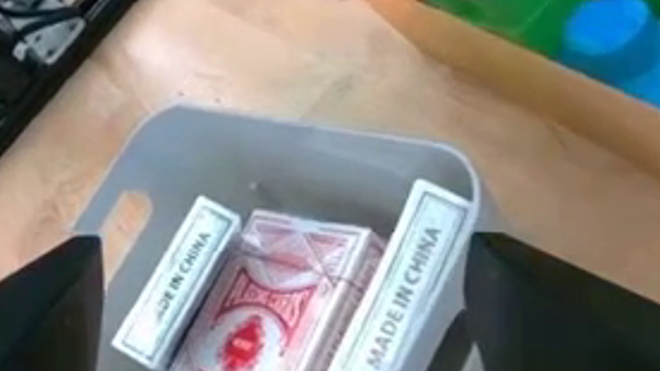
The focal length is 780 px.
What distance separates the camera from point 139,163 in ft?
1.156

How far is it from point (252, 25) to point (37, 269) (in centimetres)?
44.6

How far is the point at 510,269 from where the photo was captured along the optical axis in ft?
0.317

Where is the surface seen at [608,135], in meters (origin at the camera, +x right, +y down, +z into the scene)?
(0.096, -0.018, 0.288)

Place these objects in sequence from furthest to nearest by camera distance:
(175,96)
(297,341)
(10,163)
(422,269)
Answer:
(10,163) > (175,96) > (297,341) > (422,269)

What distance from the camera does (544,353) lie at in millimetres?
90

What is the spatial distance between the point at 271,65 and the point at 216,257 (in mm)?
207

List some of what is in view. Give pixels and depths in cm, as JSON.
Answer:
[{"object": "playing cards", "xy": [264, 305], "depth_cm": 30.4}]

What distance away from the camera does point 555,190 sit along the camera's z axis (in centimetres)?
30.9

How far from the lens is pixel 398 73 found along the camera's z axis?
402 mm

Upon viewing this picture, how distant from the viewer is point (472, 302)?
10.9 cm

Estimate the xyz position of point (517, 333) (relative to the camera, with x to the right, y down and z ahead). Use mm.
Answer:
(21, 17, 95)

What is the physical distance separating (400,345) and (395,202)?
9.0cm

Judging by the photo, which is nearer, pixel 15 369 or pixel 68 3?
pixel 15 369

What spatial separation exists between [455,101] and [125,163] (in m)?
0.155

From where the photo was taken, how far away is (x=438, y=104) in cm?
37.2

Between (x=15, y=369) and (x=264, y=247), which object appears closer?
(x=15, y=369)

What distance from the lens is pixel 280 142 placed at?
310mm
